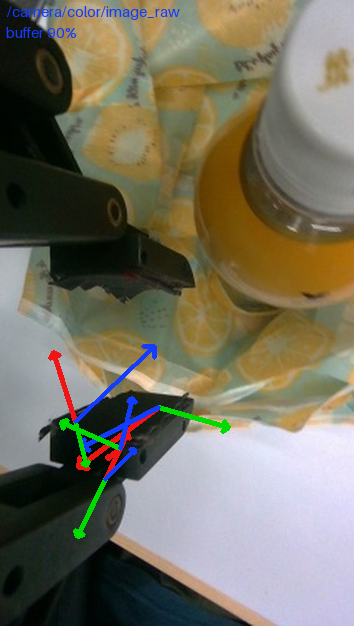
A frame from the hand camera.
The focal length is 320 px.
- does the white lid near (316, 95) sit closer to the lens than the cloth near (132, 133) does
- yep
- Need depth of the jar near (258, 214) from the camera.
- 7.1 cm
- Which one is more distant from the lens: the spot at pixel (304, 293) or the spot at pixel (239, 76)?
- the spot at pixel (239, 76)
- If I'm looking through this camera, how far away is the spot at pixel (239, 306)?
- 18.1 cm
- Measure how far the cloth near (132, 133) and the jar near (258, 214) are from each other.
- 11.5 cm
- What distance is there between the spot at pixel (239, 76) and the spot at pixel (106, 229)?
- 16.3 cm
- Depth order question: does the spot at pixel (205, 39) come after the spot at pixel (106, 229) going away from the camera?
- yep
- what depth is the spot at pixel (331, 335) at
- 14.1 cm
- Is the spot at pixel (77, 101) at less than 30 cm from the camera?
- yep
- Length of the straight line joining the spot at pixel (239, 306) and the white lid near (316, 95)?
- 14.0 cm
